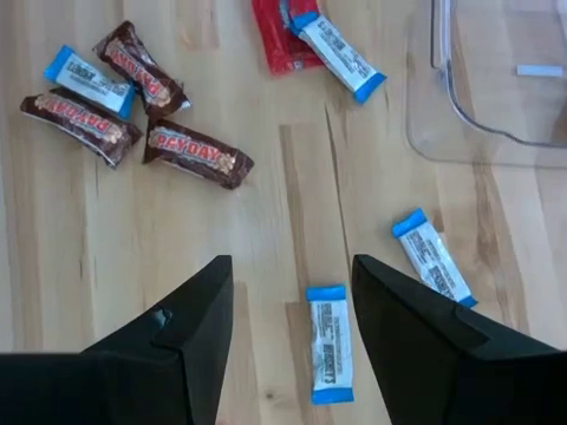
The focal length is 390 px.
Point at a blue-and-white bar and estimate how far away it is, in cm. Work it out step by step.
Pixel: (330, 342)
Endpoints: (311, 345), (350, 344)
Size in the image = √((350 − 311)² + (345 − 344)²) = 39 px
Actual size ≈ 3.1 cm
Depth = focal length × actual size ÷ size in the image = 390 × 3.1 ÷ 39 = 31.0 cm
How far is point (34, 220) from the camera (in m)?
0.337
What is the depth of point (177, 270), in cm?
33.1
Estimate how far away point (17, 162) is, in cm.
34.3
